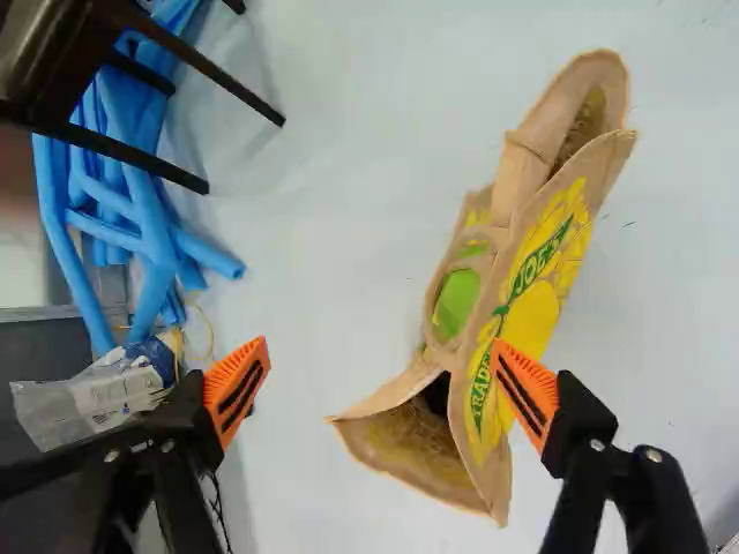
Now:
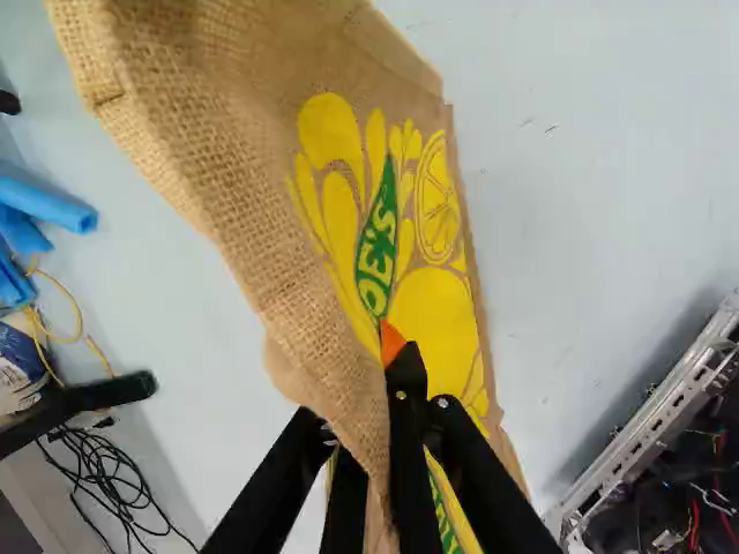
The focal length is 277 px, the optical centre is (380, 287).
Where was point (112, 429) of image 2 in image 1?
hidden
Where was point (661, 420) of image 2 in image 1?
out of view
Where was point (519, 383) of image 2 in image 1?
hidden
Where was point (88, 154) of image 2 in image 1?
[249, 226]
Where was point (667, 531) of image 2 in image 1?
out of view
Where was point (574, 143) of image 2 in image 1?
[656, 238]
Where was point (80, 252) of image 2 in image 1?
[226, 293]
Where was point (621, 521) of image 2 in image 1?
out of view
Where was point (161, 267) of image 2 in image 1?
[280, 311]
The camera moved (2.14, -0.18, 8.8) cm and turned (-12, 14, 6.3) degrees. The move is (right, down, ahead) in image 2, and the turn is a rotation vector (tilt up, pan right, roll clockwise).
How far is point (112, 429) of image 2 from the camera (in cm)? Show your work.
Same point in image 1: hidden, so can't triangulate
Estimated depth ~ 75.6 cm
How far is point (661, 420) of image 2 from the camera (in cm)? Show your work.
Same point in image 1: out of view, so can't triangulate
Estimated depth ~ 42.2 cm
